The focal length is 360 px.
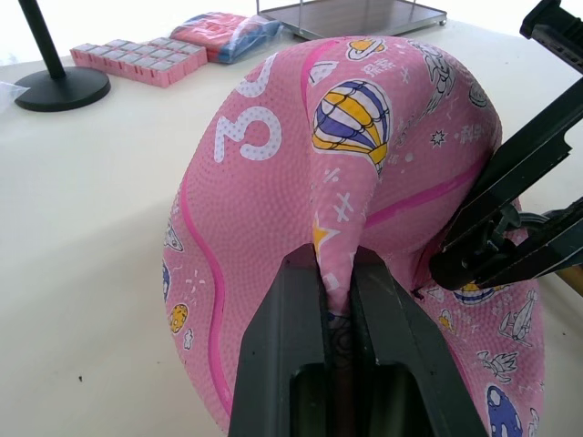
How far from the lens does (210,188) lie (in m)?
0.122

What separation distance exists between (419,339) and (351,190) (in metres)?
0.031

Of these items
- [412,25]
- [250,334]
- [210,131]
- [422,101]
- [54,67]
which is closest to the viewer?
[250,334]

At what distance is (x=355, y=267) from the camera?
0.074 m

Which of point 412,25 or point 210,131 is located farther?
point 412,25

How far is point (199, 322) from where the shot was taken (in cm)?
12.7

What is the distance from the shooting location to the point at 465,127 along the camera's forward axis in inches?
4.69

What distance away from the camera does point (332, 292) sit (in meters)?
0.070

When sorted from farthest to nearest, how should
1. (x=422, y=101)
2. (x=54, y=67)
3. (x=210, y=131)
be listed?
(x=54, y=67) > (x=210, y=131) > (x=422, y=101)

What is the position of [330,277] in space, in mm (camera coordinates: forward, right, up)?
(71, 7, -11)

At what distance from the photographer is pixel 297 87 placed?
0.102 metres

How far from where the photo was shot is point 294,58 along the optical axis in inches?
4.08

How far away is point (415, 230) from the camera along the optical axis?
4.80 inches

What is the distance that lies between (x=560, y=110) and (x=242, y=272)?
119mm

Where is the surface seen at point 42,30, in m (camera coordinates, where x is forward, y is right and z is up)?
(0.352, -0.252, 0.190)

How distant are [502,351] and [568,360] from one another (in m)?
0.080

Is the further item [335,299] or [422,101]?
[422,101]

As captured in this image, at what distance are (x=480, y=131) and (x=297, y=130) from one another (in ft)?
0.219

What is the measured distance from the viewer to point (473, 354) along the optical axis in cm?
14.6

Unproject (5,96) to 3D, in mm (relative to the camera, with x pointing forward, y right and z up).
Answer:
(376, -308, 133)

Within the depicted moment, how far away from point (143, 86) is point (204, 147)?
0.351 m
